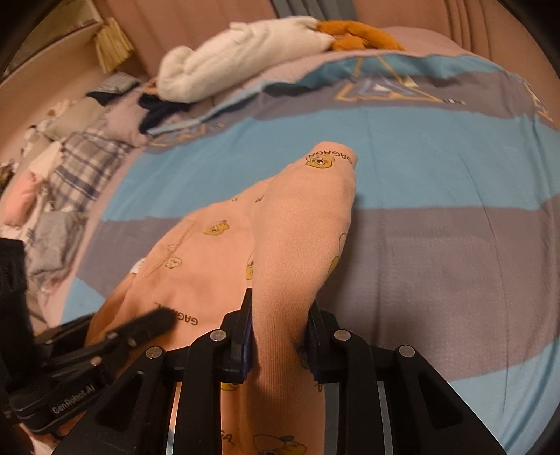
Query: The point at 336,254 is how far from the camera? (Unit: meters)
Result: Approx. 0.111 m.
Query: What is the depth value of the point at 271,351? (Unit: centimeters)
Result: Approx. 8.0 cm.
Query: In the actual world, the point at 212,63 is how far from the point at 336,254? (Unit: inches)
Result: Approx. 23.6 in.
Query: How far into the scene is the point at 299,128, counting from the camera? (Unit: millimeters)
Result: Approx. 343 mm.
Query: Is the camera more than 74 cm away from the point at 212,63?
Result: No.
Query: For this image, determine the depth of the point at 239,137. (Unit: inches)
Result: Approx. 15.2 in.
